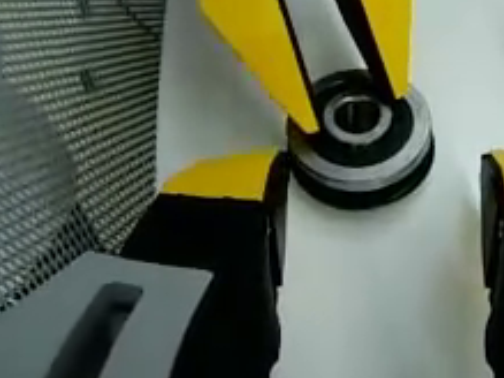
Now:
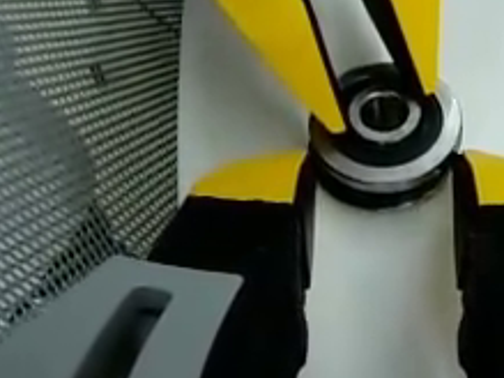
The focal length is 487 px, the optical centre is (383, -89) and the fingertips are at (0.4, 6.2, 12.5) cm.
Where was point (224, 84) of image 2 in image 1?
[205, 88]
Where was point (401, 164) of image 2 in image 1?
[372, 165]
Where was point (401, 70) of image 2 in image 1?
[374, 76]
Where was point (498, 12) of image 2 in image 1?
[469, 26]
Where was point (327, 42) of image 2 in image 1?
[303, 48]
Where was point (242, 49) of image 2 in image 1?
[223, 54]
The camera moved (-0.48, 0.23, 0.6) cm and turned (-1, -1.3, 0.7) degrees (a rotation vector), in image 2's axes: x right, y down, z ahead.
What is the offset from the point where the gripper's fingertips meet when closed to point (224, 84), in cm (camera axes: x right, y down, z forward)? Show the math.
In image 1: (205, 88)
Lens distortion: too large to triangulate
Depth ≈ 15.3 cm
Right of the camera ≈ -5.4 cm
Down from the camera ≈ 5.9 cm
Offset = (right, down, depth) - fingertips = (-5.4, 5.9, 15.3) - (0.4, 6.2, 12.5) = (-5.8, -0.3, 2.8) cm
Is that point where the fingertips would close? no
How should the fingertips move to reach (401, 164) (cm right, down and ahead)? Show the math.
In image 1: (372, 165)
Lens distortion: too large to triangulate
Depth ≈ 11.3 cm
Right of the camera ≈ 0.5 cm
Down from the camera ≈ 6.5 cm
Offset = (right, down, depth) - fingertips = (0.5, 6.5, 11.3) - (0.4, 6.2, 12.5) = (0.1, 0.3, -1.2) cm
Is that point where the fingertips would close? yes
